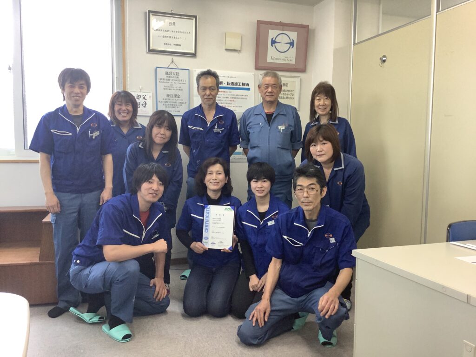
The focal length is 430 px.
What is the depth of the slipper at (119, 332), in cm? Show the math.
Opposite edges: (103, 331), (131, 331)
True span across the line of sight ≈ 16.7 cm
Span in pixels = 131 - 103 = 28 px
Depth = focal length × true span / span in pixels = 430 × 16.7 / 28 = 256.5 cm
